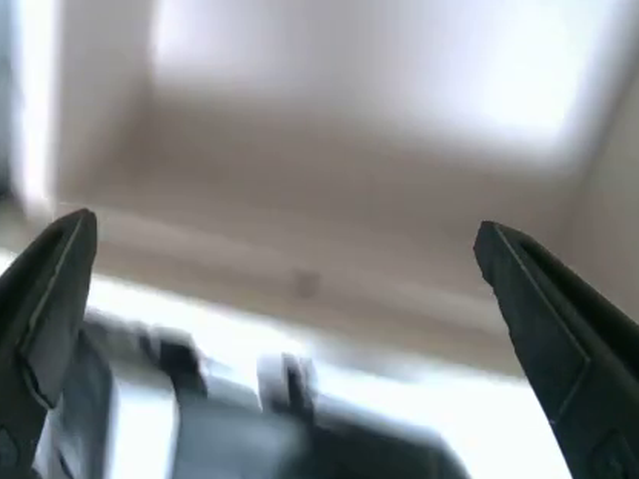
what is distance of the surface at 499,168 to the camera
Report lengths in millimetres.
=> 382 millimetres.
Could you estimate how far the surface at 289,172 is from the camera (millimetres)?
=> 384 millimetres.
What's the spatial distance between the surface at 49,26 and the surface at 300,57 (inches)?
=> 6.9 inches.
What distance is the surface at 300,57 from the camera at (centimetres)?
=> 36.2 centimetres.
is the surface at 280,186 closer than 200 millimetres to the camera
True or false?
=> False.
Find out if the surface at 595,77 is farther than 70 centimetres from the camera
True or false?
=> False.
